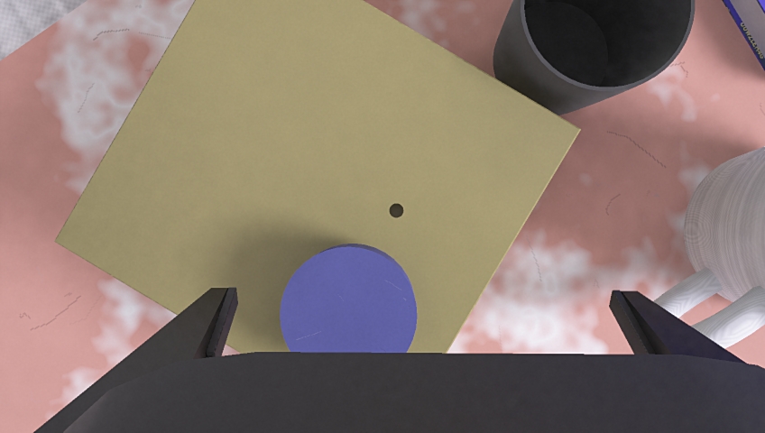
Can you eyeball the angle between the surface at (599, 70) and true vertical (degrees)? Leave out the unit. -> 89
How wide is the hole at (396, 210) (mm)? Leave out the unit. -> 5
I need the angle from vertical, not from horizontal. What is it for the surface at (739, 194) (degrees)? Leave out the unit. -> 5
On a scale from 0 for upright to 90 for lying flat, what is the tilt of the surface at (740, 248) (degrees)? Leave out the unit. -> 5
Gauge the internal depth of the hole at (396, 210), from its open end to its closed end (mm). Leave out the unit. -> 5
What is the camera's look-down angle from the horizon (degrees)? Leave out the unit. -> 89
